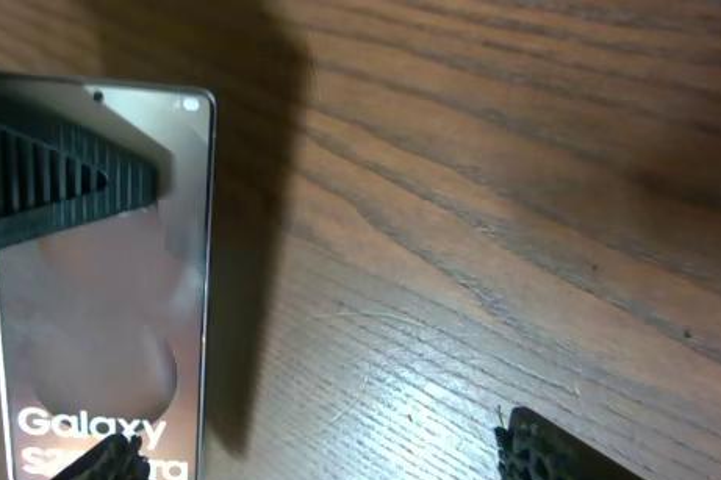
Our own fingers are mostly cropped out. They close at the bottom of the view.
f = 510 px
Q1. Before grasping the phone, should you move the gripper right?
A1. No

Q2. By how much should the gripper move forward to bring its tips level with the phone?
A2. 9.1 cm

